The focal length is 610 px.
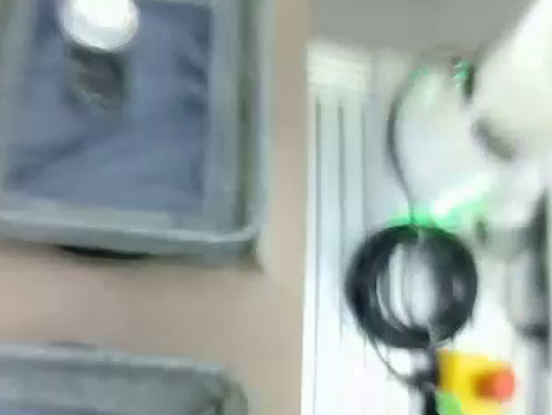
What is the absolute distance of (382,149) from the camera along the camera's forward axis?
750 mm

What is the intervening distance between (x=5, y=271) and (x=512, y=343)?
60.5 centimetres

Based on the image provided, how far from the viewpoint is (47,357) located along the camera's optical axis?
0.345 meters

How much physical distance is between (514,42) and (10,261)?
0.481 metres

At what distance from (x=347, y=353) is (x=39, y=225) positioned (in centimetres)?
39.6

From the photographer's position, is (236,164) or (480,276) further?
(480,276)

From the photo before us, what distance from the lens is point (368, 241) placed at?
683mm

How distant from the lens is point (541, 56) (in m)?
0.488

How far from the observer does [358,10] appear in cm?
173.8

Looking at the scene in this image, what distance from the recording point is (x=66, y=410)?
0.416m

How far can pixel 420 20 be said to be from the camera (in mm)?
1809

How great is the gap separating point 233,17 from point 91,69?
176mm

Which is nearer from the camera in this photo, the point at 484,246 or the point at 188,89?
the point at 188,89

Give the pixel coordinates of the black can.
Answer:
(99, 19)

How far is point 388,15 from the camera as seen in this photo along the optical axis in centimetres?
177.2

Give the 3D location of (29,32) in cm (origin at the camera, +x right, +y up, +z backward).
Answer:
(-21.2, 15.8, -48.9)

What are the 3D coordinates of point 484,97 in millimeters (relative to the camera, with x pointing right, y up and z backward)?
(210, 112, -582)

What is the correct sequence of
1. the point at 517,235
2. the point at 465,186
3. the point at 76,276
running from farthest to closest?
1. the point at 517,235
2. the point at 465,186
3. the point at 76,276
